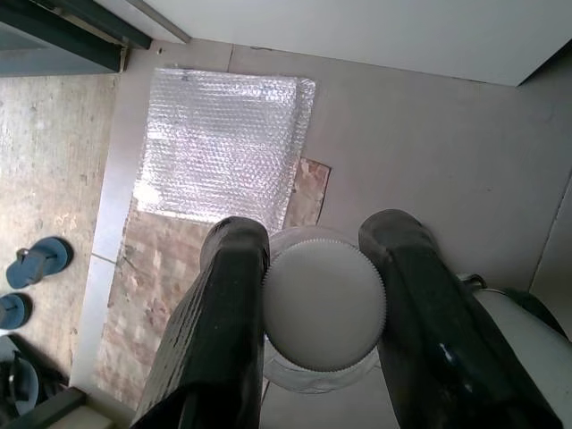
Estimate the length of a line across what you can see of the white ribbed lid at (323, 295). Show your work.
True size ≈ 2.7 cm
Endpoints: (320, 239), (327, 370)
Apparent size = sqrt((327 - 320)^2 + (370 - 239)^2) = 131 px
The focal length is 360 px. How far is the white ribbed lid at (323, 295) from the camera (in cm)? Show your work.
Distance from the camera = focal length * true size / apparent size = 360 * 2.7 / 131 = 7.4 cm
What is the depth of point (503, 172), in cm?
54.9
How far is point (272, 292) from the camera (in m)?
0.076
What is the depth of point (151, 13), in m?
0.571
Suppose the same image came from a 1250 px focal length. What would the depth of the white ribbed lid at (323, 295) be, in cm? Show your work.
Distance from the camera = focal length * true size / apparent size = 1250 * 2.7 / 131 = 25.8 cm
